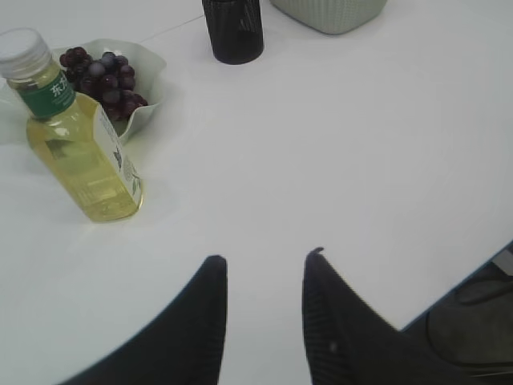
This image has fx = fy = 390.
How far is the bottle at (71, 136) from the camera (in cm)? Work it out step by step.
Real size ≈ 20.3 cm
Edges: (13, 30), (117, 219)
Size in the image = sqrt((117 - 13)^2 + (219 - 30)^2) = 216 px
Depth = focal length * real size / size in the image = 390 * 20.3 / 216 = 36.7 cm
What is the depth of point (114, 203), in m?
0.413
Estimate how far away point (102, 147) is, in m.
0.362
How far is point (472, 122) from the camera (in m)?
0.472
